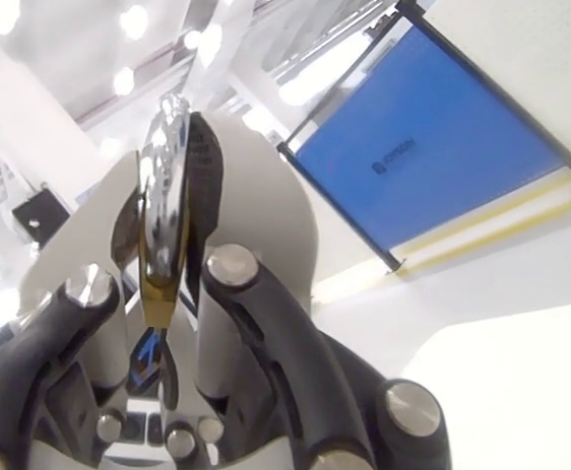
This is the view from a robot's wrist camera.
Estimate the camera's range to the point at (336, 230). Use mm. 3366 mm
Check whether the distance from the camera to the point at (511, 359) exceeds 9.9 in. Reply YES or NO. YES
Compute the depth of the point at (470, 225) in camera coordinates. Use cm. 285.5 cm
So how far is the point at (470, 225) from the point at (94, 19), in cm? 371.9 cm
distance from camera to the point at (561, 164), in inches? 93.1 in
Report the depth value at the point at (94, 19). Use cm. 428.1 cm
